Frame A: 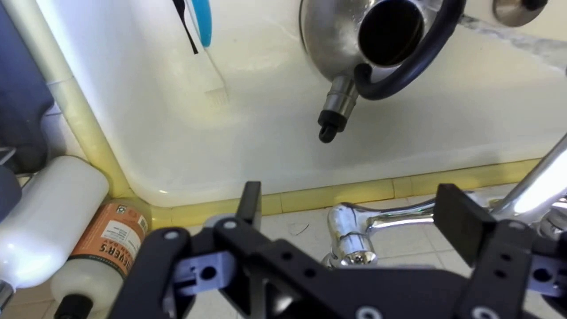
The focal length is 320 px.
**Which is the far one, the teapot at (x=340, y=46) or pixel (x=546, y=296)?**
teapot at (x=340, y=46)

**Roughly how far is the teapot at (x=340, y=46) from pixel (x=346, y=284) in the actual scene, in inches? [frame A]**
14.1

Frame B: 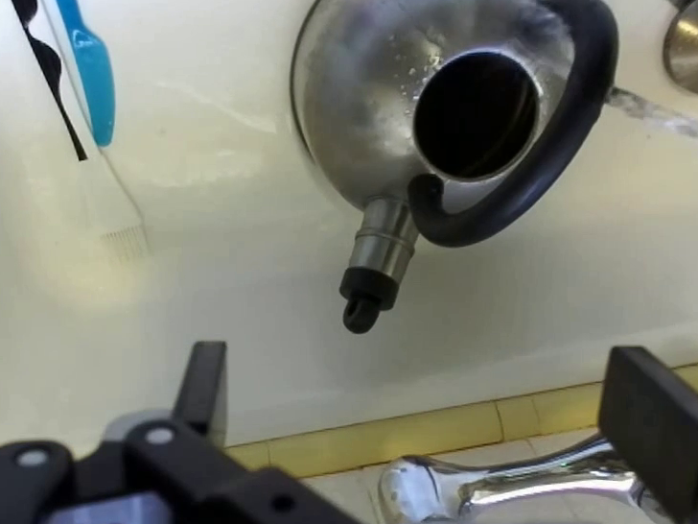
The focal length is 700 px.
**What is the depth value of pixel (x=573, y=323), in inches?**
19.6

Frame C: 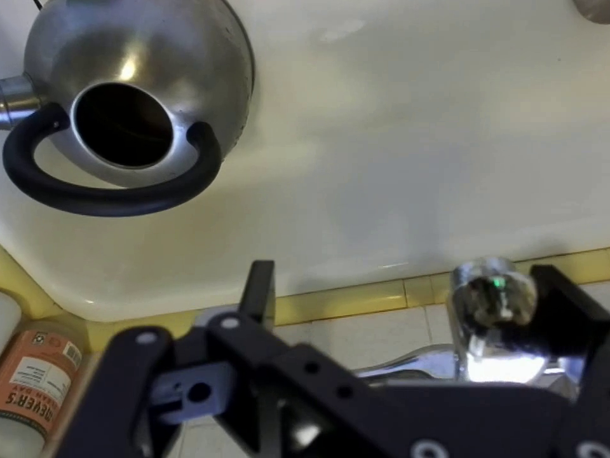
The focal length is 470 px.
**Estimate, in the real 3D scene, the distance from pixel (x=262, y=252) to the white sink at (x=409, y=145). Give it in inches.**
7.7

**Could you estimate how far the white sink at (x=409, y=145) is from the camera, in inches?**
19.7

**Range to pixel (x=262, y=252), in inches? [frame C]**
18.6

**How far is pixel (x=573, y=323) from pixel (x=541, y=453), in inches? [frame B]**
3.7

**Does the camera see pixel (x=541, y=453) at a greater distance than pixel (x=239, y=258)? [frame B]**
No.

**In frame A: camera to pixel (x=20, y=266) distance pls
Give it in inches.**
11.0

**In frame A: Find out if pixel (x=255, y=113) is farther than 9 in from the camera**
Yes.

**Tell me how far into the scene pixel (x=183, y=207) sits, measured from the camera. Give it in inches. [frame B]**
21.0

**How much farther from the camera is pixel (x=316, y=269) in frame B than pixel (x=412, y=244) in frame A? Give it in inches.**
7.3

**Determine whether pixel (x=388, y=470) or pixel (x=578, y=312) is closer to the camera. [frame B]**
pixel (x=388, y=470)

